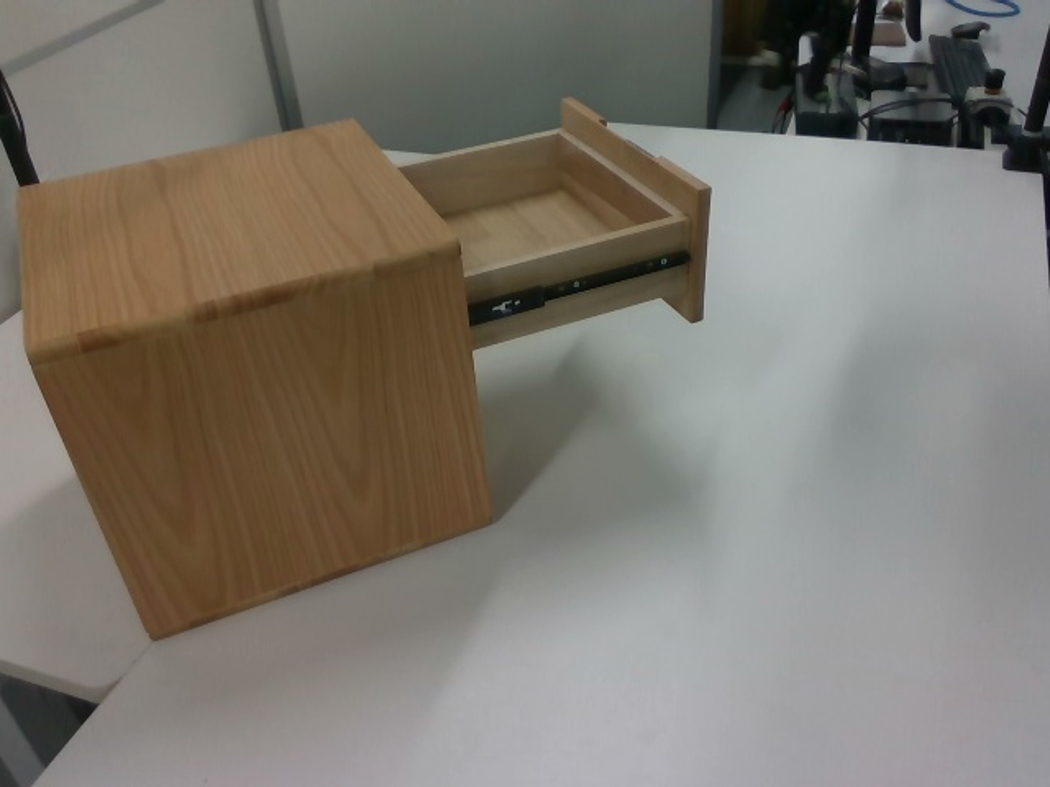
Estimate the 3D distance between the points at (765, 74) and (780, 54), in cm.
2.5
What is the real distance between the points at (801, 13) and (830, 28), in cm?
5.7
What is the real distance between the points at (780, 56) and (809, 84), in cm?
10.2
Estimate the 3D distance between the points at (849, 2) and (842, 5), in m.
0.007
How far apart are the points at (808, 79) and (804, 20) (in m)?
0.10
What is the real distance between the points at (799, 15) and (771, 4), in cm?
4.0
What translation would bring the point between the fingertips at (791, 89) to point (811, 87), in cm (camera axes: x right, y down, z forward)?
3.0, -1.1, 2.9
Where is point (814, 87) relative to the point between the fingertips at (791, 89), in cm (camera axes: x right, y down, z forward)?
3.3, -1.0, 2.7
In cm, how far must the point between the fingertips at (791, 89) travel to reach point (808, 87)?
4.4
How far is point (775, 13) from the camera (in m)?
1.02
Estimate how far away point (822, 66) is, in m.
1.12
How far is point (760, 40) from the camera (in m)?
1.04
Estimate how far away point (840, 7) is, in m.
1.10
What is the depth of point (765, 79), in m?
1.06
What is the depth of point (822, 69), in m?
1.12
